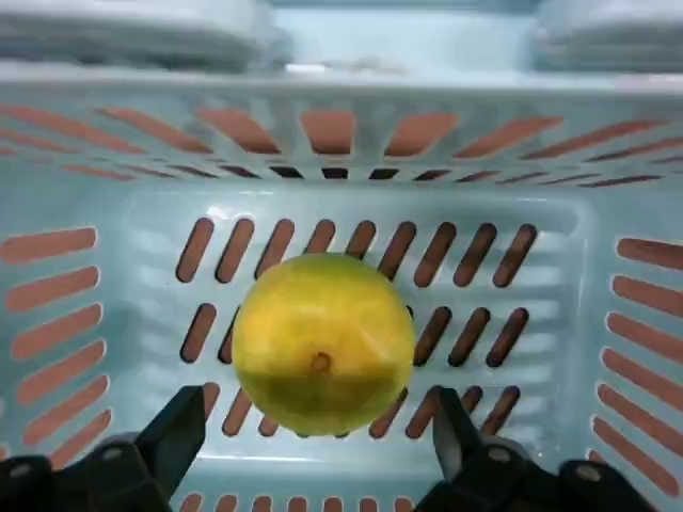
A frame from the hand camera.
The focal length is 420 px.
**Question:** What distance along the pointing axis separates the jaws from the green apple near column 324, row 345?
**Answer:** 1.4 centimetres

